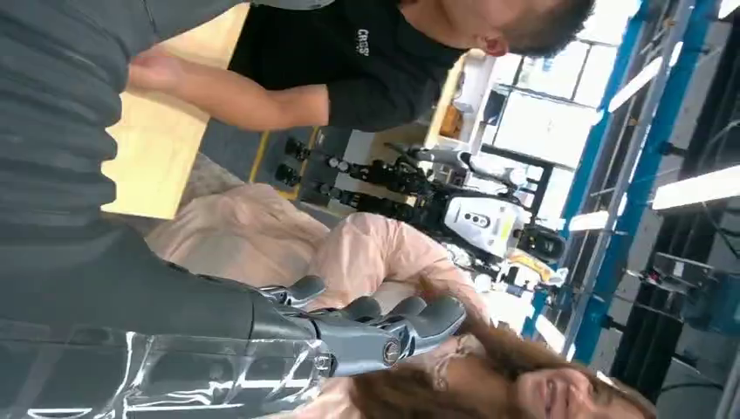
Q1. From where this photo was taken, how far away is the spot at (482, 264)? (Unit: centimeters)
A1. 206.7cm

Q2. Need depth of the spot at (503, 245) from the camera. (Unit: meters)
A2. 1.982m

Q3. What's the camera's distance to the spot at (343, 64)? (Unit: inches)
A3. 29.3in

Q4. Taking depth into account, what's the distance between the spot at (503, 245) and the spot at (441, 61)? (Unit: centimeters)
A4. 145.2cm

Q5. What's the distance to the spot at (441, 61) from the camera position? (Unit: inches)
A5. 28.7in

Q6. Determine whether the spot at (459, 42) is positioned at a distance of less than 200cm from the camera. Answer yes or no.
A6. yes

